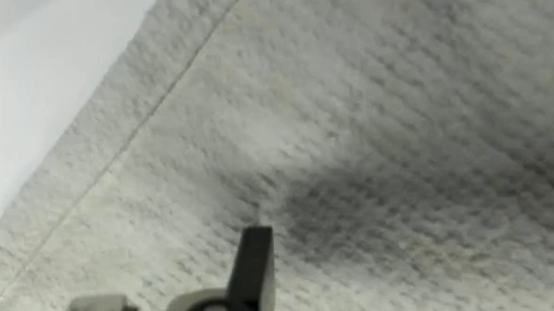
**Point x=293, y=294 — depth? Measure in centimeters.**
16.4 cm

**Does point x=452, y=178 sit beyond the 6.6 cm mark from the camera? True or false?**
true

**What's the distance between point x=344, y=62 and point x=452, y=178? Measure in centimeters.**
3.6 cm

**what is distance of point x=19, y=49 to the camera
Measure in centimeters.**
15.6 cm

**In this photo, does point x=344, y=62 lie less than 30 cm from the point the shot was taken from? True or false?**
true

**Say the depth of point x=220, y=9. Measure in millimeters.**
137 mm

